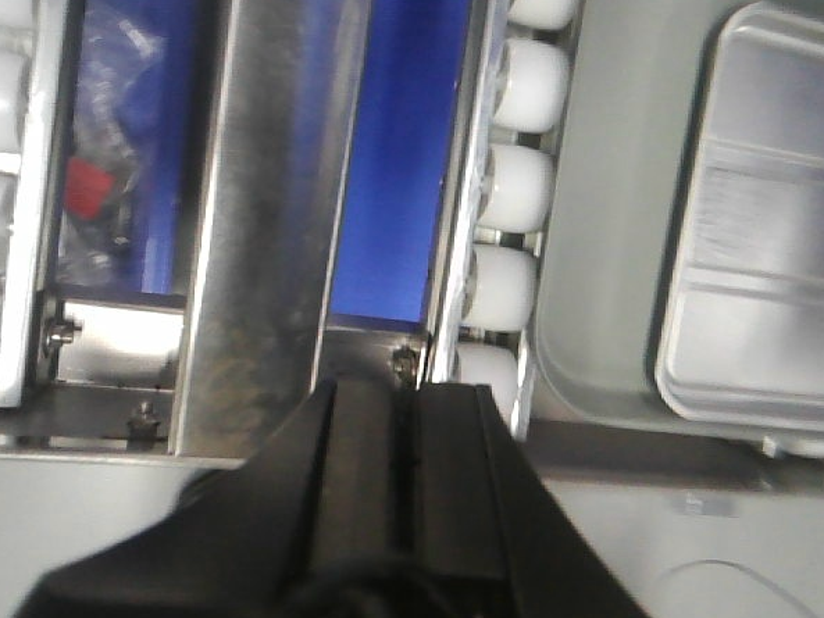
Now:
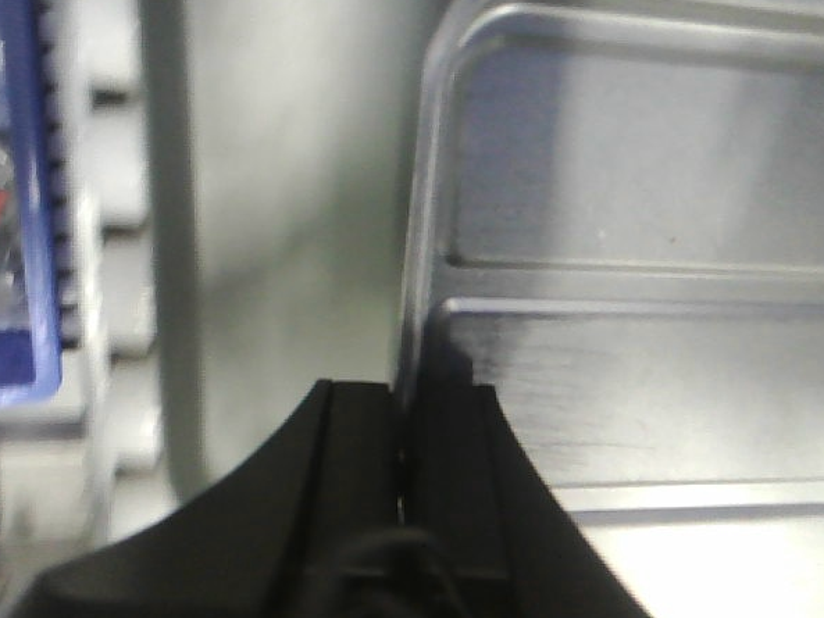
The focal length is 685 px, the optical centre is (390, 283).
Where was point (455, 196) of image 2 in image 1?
[683, 159]
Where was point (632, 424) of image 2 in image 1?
[754, 290]
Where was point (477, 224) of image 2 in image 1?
[692, 174]
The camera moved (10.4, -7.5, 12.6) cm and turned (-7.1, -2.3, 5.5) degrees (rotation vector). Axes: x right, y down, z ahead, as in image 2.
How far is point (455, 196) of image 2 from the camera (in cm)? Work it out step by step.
Match in image 1: (683, 159)
Lens distortion: small
With the camera's turn undone = (683, 159) rotated by (7.1, 2.3, -5.5) degrees = (709, 35)
Shift in x = 709 − 455 = 254 px
Pixels from centre = 709 − 390 = 319 px
Depth = (focal length × move right − pixels from centre × move ahead) ÷ shift = (685 × 10.4 − 319 × 12.6) ÷ 254 = (7124 − 4019.4) ÷ 254 = 3104.6 ÷ 254 = 12.2 cm
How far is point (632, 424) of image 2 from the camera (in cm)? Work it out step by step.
Match in image 1: (754, 290)
Lens distortion: small
With the camera's turn undone = (754, 290) rotated by (7.1, 2.3, -5.5) degrees = (789, 167)
Shift in y = 167 − 424 = -257 px
Pixels from centre = 167 − 283 = -116 px
Depth = (focal length × move down − pixels from centre × move ahead) ÷ shift = (685 × (-7.5) − (-116) × 12.6) ÷ (-257) = (-5137.5 − (-1461.6)) ÷ (-257) = -3675.9 ÷ (-257) = 14.3 cm
